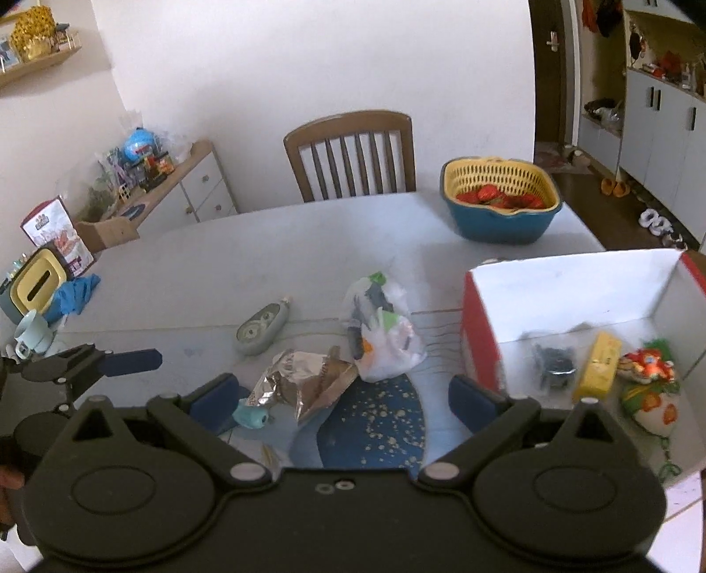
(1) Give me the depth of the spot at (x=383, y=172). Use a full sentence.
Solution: The camera's distance to the spot at (x=383, y=172) comes out to 1.202 meters.
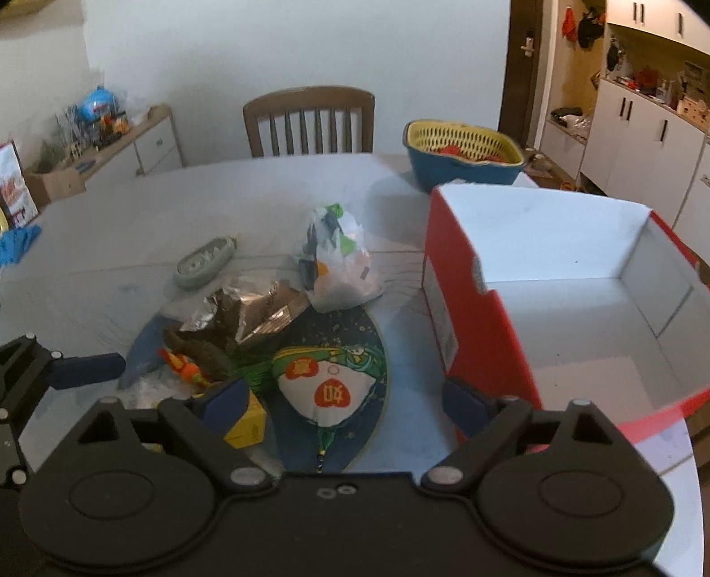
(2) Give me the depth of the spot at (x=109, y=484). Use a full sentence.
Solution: The camera's distance to the spot at (x=109, y=484) comes out to 0.041 meters.
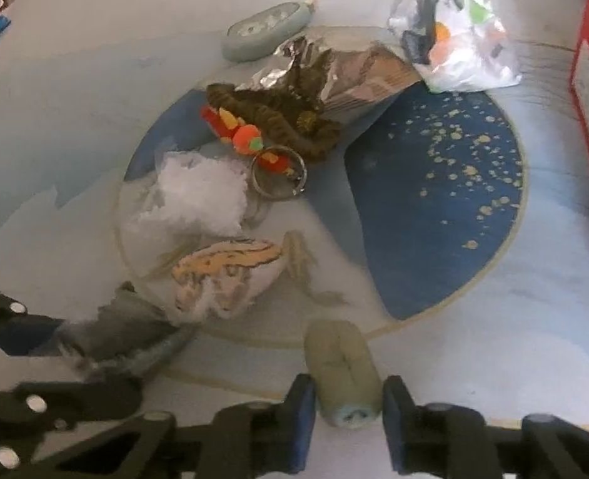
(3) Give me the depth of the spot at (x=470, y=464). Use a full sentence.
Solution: The camera's distance to the spot at (x=470, y=464) comes out to 0.066 meters.
